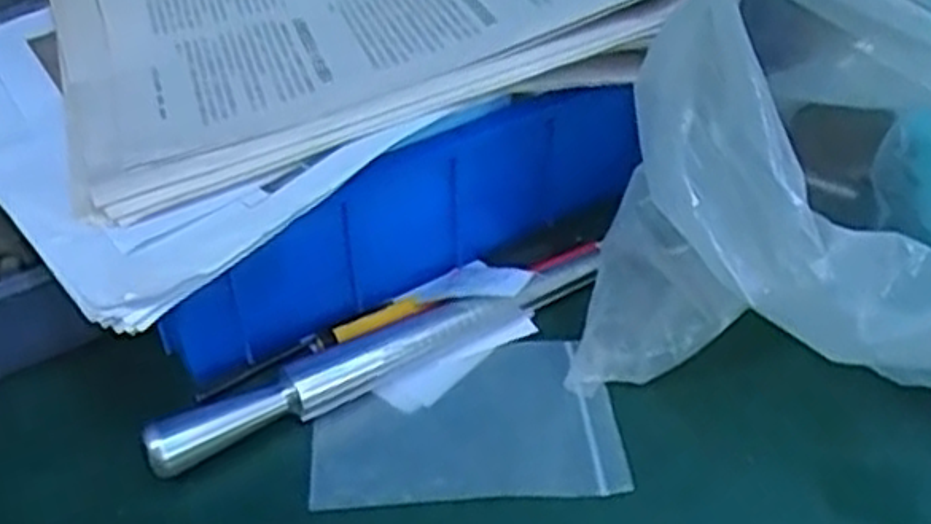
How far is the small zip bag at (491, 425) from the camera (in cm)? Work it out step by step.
Edges: (312, 431), (615, 417)
Real size ≈ 12.6 cm
Apparent size = √((615 - 312)² + (431 - 417)²) = 303 px
Focal length ≈ 970 px
Distance from the camera = focal length · real size / apparent size = 970 · 12.6 / 303 = 40.3 cm
